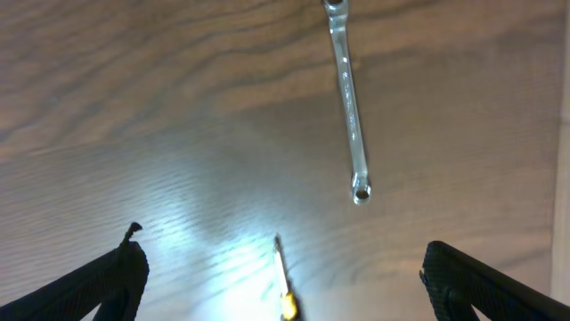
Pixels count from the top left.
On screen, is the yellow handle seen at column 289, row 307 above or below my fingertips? Below.
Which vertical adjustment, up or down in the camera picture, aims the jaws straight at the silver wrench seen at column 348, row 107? Up.
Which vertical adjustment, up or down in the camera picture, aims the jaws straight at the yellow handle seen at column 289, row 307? Down.
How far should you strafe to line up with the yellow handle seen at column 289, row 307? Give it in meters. Right 0.006 m.
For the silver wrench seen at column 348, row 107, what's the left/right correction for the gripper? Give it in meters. Right 0.050 m.
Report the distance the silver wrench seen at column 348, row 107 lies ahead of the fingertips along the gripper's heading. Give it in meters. About 0.147 m.
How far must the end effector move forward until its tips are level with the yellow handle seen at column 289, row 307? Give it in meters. About 0.112 m.
